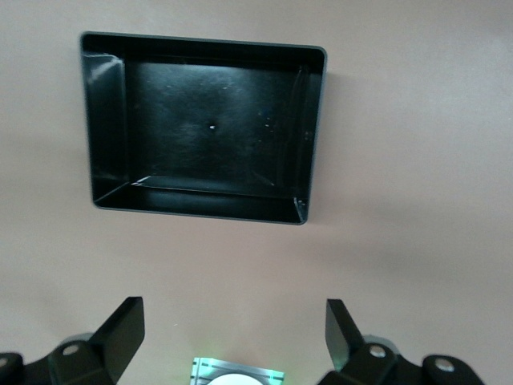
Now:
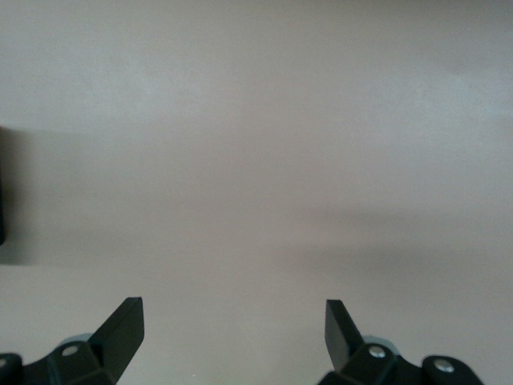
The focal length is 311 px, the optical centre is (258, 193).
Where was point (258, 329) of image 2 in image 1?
[244, 287]
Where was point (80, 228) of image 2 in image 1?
[70, 164]
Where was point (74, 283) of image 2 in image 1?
[62, 220]
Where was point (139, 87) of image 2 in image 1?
[141, 15]
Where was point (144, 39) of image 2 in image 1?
out of view
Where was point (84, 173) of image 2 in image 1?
[77, 106]
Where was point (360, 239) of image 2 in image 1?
[360, 208]
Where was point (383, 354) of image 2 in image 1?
on the gripper
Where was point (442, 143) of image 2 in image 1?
[465, 113]
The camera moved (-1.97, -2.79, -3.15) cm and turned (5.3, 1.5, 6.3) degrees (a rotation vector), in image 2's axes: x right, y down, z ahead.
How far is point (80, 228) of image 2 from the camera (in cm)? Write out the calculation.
Same point in image 1: (70, 164)
Lens distortion: small
Without the rotation = (70, 164) rotated by (-5.3, -1.5, -6.3) degrees = (58, 214)
Shift in x = 58 - 80 = -22 px
Pixels from centre = 58 - 258 = -200 px
Depth = (focal length * move right - pixels from centre * move ahead) / shift = (311 * (-1.97) - (-200) * (-3.15)) / (-22) = (-612.67 - 630) / (-22) = -1242.67 / (-22) = 56.5 cm
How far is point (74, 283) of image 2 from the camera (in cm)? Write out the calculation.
Same point in image 1: (62, 220)
Lens distortion: small
Without the rotation = (62, 220) rotated by (-5.3, -1.5, -6.3) degrees = (53, 273)
Shift in x = 53 - 74 = -21 px
Pixels from centre = 53 - 258 = -205 px
Depth = (focal length * move right - pixels from centre * move ahead) / shift = (311 * (-1.97) - (-205) * (-3.15)) / (-21) = (-612.67 - 645.75) / (-21) = -1258.42 / (-21) = 59.9 cm
